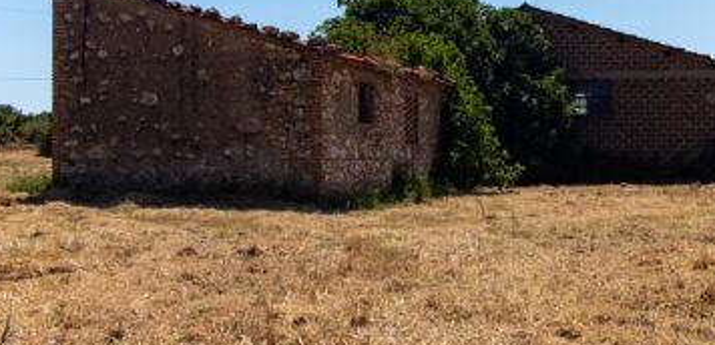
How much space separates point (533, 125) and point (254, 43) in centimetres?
1057

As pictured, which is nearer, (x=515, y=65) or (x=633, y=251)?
(x=633, y=251)

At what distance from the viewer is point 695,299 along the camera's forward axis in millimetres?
7036

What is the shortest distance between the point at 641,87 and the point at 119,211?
612 inches

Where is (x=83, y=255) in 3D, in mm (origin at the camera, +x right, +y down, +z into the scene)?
(-2499, 753, 9677)

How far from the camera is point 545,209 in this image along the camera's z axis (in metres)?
15.8

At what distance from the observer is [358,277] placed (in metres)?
8.33

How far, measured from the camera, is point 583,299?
722 centimetres

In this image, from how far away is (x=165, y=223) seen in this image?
41.1 ft

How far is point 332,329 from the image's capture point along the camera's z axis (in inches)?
247

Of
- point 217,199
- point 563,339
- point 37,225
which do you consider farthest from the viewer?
point 217,199

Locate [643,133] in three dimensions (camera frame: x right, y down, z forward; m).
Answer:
(7.28, -0.98, 24.93)

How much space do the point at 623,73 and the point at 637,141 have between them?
1.80m

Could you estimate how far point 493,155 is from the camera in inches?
850

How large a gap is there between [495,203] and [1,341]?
12002 mm

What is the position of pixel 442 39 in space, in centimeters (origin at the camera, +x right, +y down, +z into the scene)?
(199, -309, 2301)

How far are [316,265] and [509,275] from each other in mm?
1726

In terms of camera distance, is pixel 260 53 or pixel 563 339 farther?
pixel 260 53

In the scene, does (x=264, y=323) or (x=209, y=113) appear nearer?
(x=264, y=323)

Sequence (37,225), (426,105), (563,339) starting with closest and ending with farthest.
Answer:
(563,339)
(37,225)
(426,105)

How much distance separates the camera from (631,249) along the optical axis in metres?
10.3

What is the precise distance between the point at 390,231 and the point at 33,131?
1446 inches

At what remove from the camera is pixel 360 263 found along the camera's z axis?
899 cm
